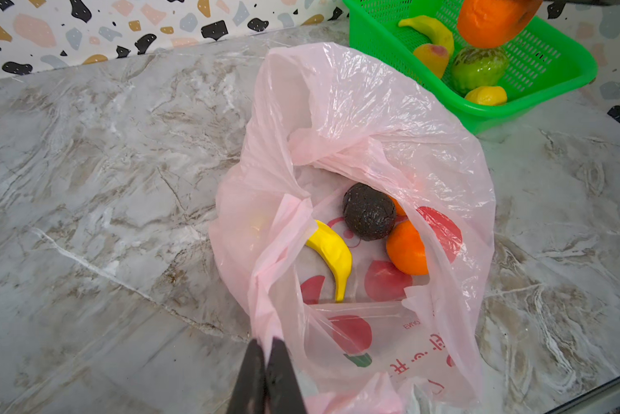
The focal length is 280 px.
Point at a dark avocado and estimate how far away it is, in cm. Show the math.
Location: (369, 209)
Edge pixels: (343, 202), (392, 226)
Span in pixels = √((392 - 343)² + (226 - 202)²) = 55 px
True span ≈ 6.6 cm
Distance from the camera = focal length × true span / span in pixels = 280 × 6.6 / 55 = 33.6 cm
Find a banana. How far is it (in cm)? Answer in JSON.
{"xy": [424, 24], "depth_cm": 59.2}
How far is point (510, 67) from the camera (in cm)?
50.5
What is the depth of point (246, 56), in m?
0.578
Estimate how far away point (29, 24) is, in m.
0.510
